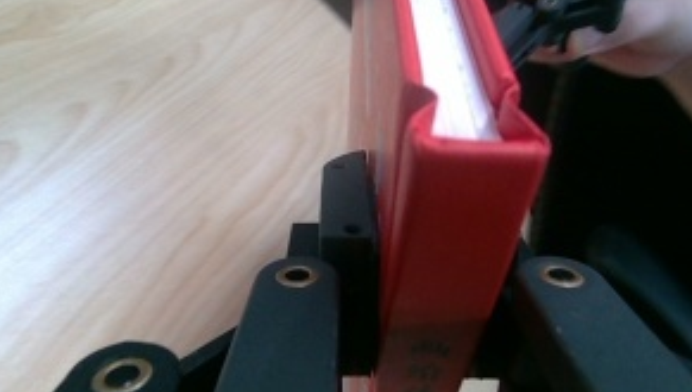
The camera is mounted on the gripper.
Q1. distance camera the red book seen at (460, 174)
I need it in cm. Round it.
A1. 6 centimeters.

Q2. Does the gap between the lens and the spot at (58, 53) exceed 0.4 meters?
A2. No.

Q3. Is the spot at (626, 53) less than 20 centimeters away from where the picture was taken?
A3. No.

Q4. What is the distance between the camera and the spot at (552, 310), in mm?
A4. 68 millimeters.

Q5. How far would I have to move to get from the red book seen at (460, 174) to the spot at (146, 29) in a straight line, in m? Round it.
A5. 0.36 meters.

